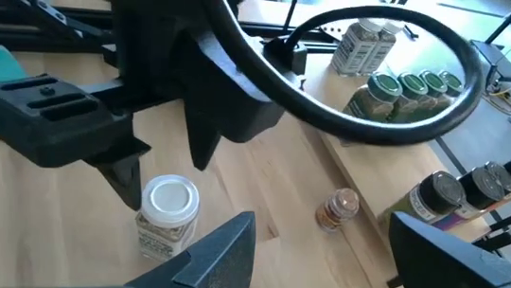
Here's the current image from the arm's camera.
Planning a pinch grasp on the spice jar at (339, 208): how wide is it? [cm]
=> 3.4 centimeters.
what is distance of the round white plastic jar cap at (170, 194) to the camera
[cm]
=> 24.9 centimeters.
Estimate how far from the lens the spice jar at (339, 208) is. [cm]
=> 37.6 centimeters.
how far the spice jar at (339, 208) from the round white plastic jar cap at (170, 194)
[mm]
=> 203 millimeters.
